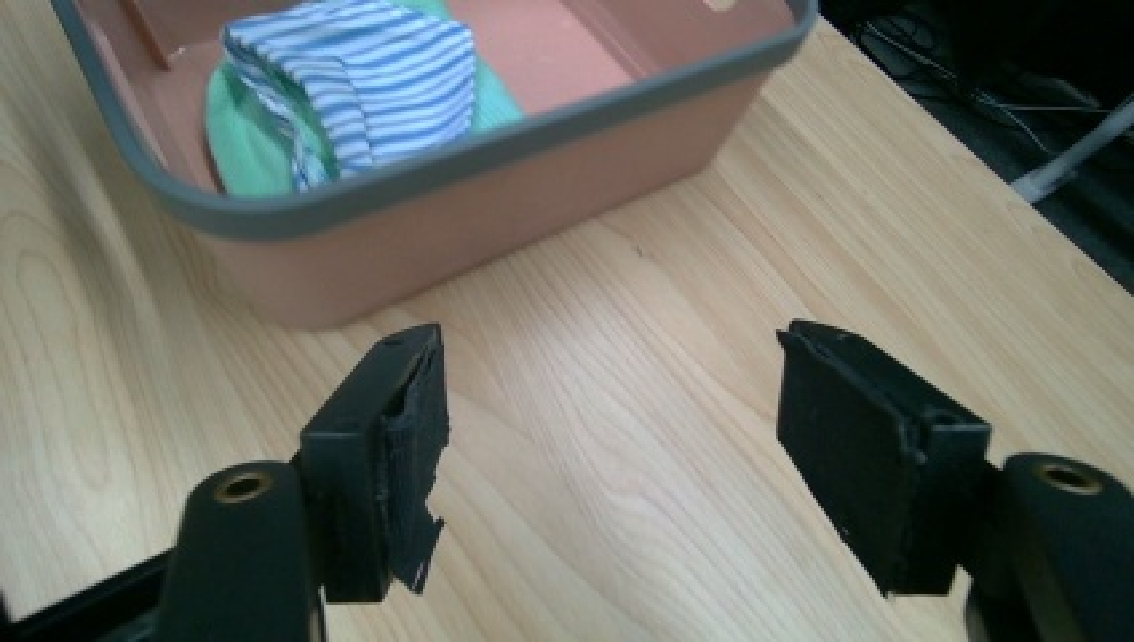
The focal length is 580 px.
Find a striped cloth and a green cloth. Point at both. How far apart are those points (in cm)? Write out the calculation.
Striped cloth: at (357, 65), depth ≈ 26.9 cm
Green cloth: at (250, 148), depth ≈ 25.9 cm
Difference across the image ≈ 6.1 cm
Depth difference = 26.9 − 25.9 = 1.0 cm
Straight-line distance = √(difference across the image² + depth difference²) = √(6.1² + 1.0²) = 6.2 cm
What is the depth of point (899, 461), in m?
0.068
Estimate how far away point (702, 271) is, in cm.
28.4
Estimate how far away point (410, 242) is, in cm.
20.8
